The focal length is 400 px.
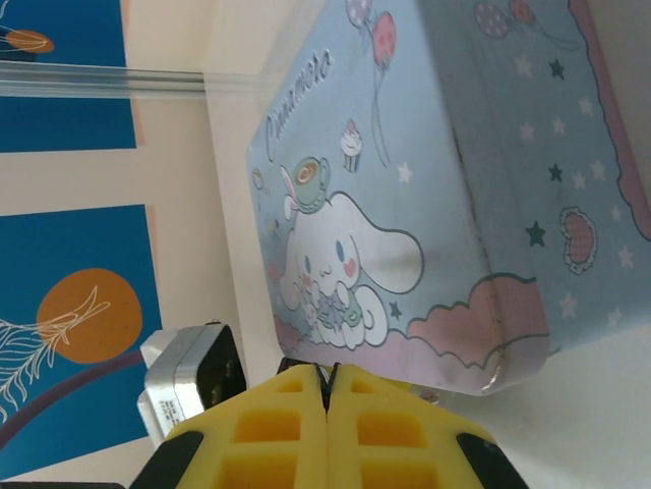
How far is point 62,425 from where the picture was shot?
25.40 inches

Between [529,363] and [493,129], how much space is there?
0.056 meters

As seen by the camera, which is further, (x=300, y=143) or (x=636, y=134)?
(x=300, y=143)

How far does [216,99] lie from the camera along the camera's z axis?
0.660 m

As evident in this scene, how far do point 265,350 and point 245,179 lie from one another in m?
0.242

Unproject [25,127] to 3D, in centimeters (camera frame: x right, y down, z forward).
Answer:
(-51.0, -19.8, 67.9)

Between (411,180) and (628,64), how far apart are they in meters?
0.082

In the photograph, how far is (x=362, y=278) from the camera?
136 mm

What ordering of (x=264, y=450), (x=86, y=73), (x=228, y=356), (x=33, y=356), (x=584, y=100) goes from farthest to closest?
1. (x=86, y=73)
2. (x=33, y=356)
3. (x=228, y=356)
4. (x=584, y=100)
5. (x=264, y=450)

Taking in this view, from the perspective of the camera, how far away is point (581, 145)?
10.9 centimetres

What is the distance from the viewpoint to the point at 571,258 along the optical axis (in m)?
0.099

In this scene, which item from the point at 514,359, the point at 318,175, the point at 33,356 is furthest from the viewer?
the point at 33,356

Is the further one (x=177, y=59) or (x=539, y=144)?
(x=177, y=59)

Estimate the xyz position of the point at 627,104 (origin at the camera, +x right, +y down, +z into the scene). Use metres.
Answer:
(0.095, -0.043, 0.122)

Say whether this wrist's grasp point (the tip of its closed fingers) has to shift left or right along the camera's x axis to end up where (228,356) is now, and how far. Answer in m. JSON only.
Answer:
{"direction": "left", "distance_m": 0.046}

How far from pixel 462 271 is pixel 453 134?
32mm

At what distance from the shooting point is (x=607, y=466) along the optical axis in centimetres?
14.3

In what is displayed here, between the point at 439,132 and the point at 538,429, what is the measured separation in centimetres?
14.3

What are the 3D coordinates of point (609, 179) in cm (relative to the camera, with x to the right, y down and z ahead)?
(8.2, -1.8, 11.2)

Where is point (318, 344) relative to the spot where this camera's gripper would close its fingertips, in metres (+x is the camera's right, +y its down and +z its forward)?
(-0.003, 0.012, 0.088)

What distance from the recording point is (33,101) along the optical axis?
68.8 centimetres

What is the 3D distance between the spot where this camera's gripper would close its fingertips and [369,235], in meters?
0.052

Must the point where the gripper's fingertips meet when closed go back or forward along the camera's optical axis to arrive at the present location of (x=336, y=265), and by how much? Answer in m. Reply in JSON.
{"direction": "forward", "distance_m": 0.060}

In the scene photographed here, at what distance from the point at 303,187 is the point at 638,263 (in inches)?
4.65

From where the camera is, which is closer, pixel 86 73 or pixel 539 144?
pixel 539 144

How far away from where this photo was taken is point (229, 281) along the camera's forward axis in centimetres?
78.0

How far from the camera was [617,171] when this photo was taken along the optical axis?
0.115 meters
